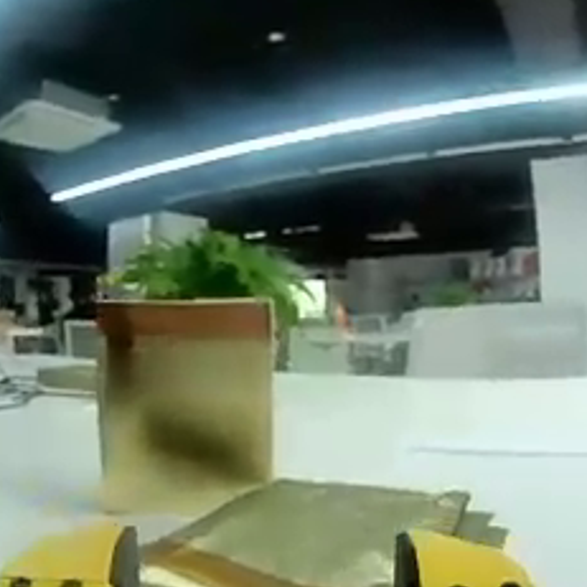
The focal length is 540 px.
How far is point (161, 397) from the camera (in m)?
0.37
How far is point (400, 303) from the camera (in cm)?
572.6
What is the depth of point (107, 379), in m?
0.36
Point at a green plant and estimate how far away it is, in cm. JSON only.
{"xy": [214, 263], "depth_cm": 96.4}
